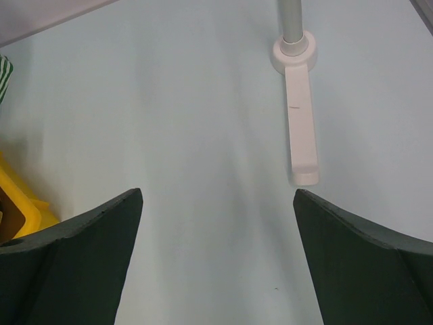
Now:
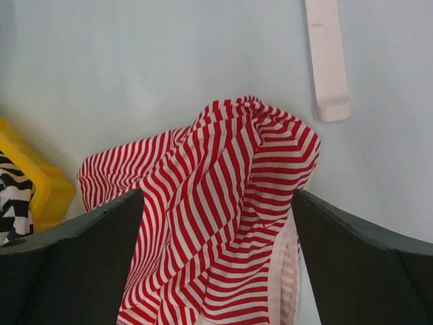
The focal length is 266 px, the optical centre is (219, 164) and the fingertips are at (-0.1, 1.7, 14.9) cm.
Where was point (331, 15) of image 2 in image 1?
[306, 102]
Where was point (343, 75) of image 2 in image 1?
[313, 149]
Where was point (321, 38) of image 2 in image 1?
[297, 118]
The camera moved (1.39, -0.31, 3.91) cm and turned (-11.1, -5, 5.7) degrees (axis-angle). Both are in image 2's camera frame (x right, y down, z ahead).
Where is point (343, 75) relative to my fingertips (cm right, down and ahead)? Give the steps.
In image 1: (313, 149)
Lens distortion: small
With the camera's turn undone = (313, 149) rotated by (11.1, 5, -5.7) degrees = (339, 83)
Shift in y = 83 - 75 = 8 px, too small to triangulate
Depth: about 24.3 cm
Right of the camera: about 11.5 cm
Down from the camera: about -8.2 cm
From the fingertips = (right, down, depth) - fingertips = (11.5, -8.2, 24.3) - (-0.1, 1.7, 14.9) = (11.6, -9.9, 9.4) cm
Between the fingers? no
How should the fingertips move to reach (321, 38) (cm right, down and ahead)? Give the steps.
In image 1: (297, 118)
Lens distortion: small, but there's too little parallax to triangulate reliably
Depth: about 25.5 cm
Right of the camera: about 9.9 cm
Down from the camera: about -12.3 cm
From the fingertips = (right, down, depth) - fingertips = (9.9, -12.3, 25.5) - (-0.1, 1.7, 14.9) = (10.0, -14.0, 10.6) cm
Between the fingers? no
